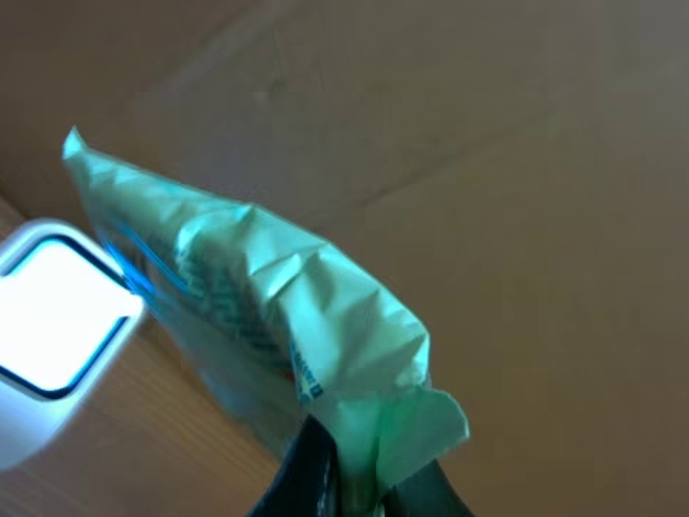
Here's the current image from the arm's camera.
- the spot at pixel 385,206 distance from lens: 347 millimetres.
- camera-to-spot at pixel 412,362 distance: 81 millimetres.
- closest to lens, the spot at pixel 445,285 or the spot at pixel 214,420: The spot at pixel 445,285.
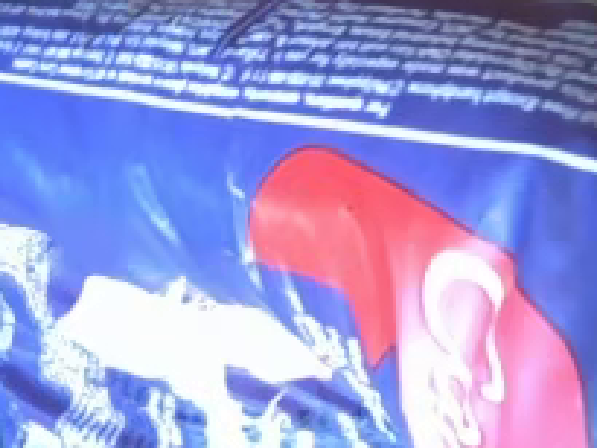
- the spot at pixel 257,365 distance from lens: 113 millimetres.
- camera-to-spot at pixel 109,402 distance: 138 millimetres.
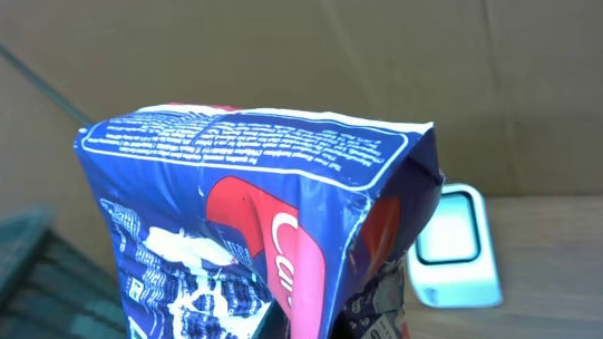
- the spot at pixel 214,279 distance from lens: 107 millimetres.
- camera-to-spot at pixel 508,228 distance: 455 millimetres.
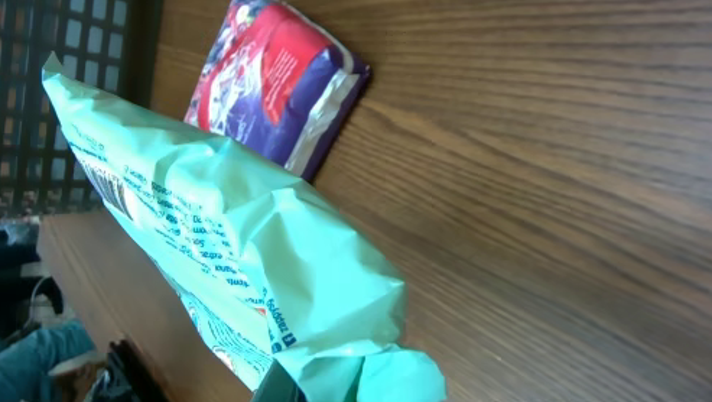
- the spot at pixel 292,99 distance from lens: 315 millimetres.
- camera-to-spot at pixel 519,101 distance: 271 millimetres.
